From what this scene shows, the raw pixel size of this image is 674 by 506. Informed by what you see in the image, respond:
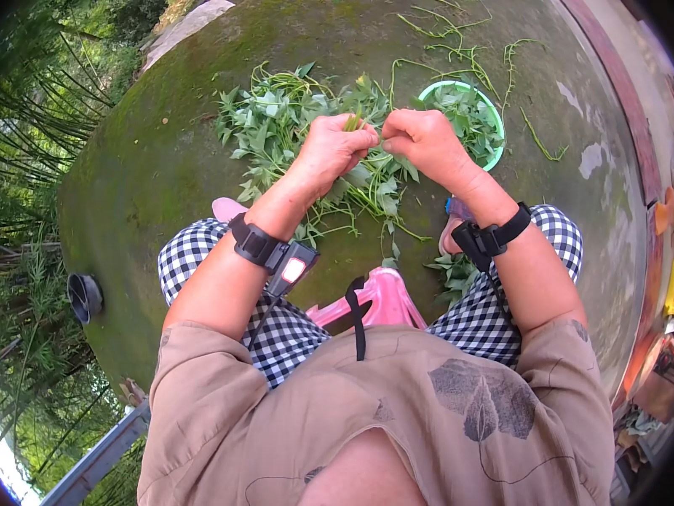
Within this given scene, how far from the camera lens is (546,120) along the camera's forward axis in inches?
25.15

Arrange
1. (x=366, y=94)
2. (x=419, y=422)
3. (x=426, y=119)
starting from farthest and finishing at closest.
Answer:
(x=366, y=94)
(x=426, y=119)
(x=419, y=422)

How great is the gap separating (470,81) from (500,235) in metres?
0.738

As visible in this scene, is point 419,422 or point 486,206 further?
point 486,206

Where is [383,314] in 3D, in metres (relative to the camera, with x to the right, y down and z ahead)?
(0.104, 0.138, 0.568)

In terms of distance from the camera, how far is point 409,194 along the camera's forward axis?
742 millimetres

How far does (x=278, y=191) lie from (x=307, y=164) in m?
0.043

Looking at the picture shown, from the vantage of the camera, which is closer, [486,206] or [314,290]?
[486,206]

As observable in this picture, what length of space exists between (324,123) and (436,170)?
0.446 feet

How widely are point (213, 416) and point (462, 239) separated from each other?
34.2 centimetres

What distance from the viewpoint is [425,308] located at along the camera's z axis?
0.816m

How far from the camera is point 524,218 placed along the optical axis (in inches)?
9.65

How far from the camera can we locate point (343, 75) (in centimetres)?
68.7

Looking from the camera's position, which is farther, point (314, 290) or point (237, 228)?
point (314, 290)

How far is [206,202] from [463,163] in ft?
2.672

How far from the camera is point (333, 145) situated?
265 millimetres

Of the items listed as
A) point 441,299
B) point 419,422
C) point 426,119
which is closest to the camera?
point 419,422

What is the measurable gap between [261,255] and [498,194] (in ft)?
0.909

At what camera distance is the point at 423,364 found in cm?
22.9

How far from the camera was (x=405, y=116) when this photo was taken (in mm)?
257

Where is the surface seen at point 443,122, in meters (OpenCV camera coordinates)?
(0.120, -0.144, 0.246)

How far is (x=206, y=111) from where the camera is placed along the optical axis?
0.748 metres

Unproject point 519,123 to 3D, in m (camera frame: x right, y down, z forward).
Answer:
(0.645, -0.452, 0.662)
